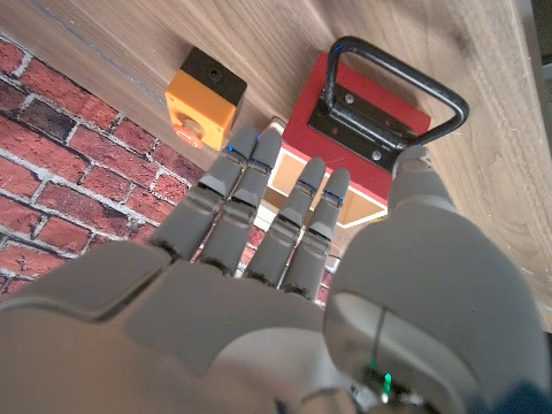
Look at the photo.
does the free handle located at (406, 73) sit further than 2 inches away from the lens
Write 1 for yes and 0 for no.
1
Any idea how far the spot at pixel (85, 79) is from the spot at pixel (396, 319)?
28.7 inches
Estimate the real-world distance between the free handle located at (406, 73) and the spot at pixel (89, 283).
6.9 inches
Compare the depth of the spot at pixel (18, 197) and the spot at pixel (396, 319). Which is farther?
the spot at pixel (18, 197)
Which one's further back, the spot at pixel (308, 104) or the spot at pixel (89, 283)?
the spot at pixel (308, 104)
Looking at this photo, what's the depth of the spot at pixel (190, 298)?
2.5 inches
